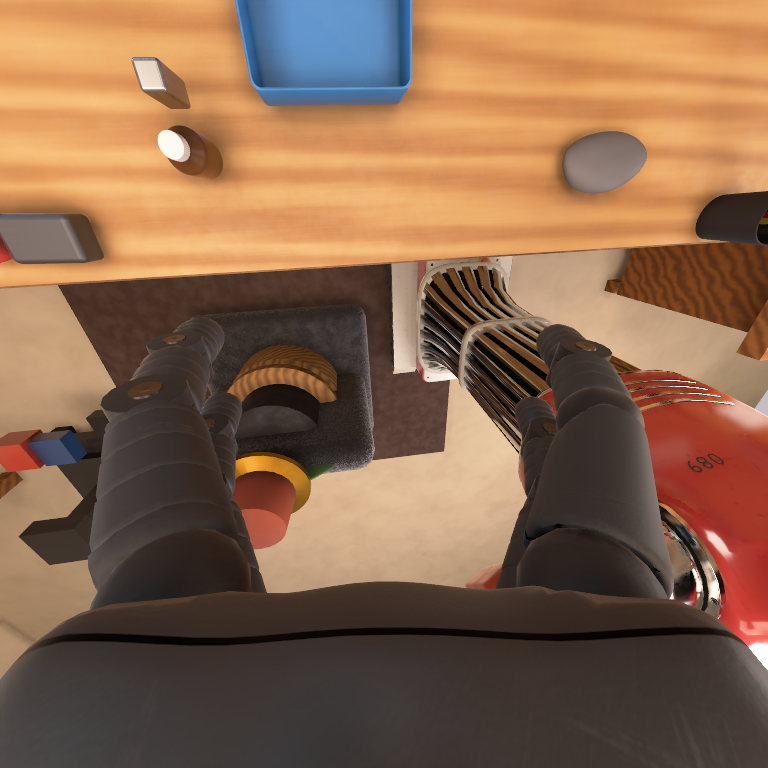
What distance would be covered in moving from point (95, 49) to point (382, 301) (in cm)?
100.3

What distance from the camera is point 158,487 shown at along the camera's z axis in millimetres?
48

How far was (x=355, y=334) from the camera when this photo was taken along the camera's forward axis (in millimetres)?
1238

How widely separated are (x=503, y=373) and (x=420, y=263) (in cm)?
61.7

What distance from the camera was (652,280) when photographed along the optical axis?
120.1 centimetres

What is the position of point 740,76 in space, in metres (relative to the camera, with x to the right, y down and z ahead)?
(0.524, -0.452, 0.437)

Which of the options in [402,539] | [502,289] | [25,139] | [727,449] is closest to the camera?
[727,449]

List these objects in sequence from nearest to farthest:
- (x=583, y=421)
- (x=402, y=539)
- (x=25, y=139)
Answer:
(x=583, y=421)
(x=25, y=139)
(x=402, y=539)

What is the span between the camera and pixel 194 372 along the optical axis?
88 millimetres

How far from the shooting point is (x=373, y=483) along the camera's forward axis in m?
1.858

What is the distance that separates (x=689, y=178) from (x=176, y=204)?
32.12 inches

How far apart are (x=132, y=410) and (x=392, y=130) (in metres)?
0.507

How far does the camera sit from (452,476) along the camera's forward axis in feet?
6.303

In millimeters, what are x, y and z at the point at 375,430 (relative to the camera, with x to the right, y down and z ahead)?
(-47, 256, 1638)

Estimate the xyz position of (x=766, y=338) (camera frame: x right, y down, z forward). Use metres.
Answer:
(1.097, -0.131, 0.852)

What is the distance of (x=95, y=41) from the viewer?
0.341 m

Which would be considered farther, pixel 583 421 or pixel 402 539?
pixel 402 539

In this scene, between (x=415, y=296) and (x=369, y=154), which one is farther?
(x=415, y=296)

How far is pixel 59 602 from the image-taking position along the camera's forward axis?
2.034 m

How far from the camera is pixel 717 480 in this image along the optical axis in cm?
32.2

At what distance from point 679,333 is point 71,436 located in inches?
109.80

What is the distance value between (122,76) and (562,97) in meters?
0.573

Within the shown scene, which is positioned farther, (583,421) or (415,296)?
(415,296)
